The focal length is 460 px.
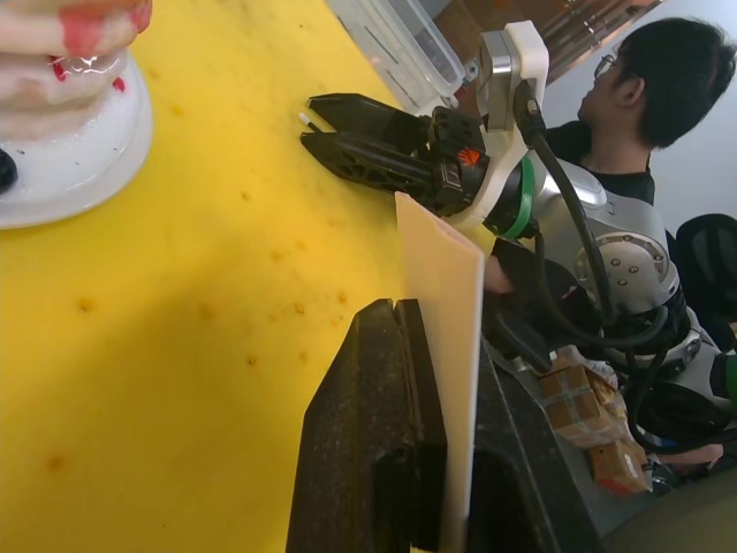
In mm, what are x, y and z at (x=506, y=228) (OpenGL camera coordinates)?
(78, 28, -262)

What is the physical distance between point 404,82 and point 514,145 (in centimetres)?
20.9

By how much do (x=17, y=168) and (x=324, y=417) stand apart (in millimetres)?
98

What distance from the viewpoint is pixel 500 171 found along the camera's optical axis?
237 mm

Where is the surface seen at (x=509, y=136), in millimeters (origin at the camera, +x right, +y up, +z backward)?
(72, 73, -235)

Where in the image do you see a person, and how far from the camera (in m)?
(644, 105), 0.820 m

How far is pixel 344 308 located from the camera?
191mm

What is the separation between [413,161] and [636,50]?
828mm

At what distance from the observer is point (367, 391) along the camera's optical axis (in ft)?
0.207

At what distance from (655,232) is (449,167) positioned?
0.416 feet

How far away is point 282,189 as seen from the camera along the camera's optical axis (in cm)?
19.7

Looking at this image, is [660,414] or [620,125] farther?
[620,125]

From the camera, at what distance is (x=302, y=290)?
0.574 feet

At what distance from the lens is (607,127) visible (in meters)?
0.863

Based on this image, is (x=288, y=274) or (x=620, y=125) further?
(x=620, y=125)

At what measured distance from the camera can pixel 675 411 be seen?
0.298 m

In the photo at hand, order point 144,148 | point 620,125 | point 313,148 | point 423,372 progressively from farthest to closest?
point 620,125, point 313,148, point 144,148, point 423,372

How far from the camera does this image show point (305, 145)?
0.735 ft
